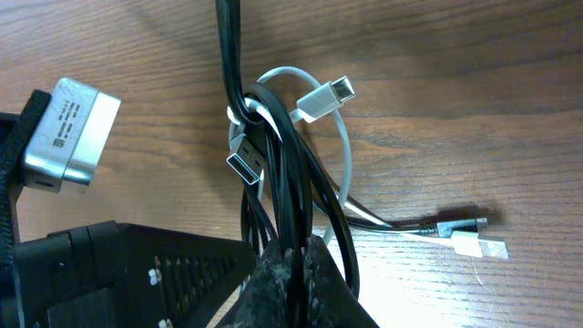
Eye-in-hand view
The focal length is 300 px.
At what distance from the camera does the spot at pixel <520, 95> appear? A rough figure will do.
17 cm

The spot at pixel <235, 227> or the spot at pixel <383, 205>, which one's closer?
the spot at pixel <383, 205>

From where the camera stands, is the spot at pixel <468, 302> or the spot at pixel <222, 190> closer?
the spot at pixel <468, 302>

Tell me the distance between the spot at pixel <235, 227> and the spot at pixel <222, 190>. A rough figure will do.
3 cm

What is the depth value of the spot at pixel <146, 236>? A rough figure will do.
12 cm

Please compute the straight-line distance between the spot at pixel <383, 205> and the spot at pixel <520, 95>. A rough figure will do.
10 cm

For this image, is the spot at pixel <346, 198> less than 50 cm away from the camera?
yep

